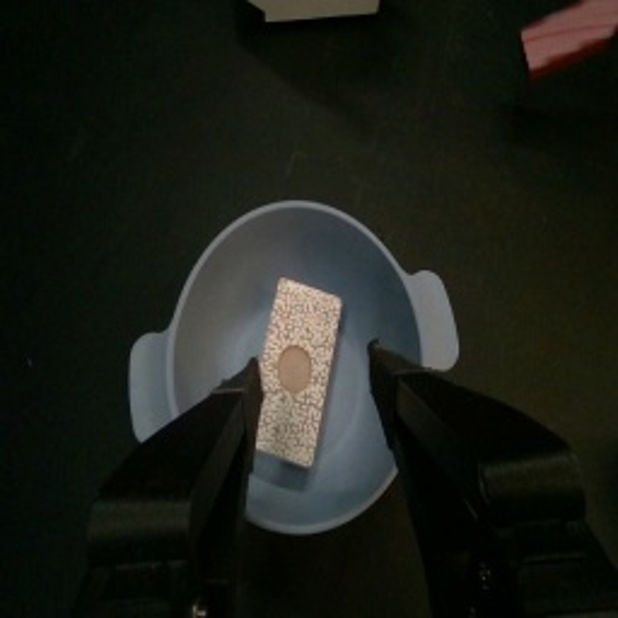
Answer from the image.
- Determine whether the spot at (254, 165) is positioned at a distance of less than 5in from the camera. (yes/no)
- no
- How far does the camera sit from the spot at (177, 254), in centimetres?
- about 27.6cm
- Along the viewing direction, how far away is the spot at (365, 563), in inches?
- about 9.4in
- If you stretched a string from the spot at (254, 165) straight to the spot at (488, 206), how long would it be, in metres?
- about 0.185m
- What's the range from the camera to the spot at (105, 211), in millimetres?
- about 282mm
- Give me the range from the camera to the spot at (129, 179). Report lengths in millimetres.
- about 288mm
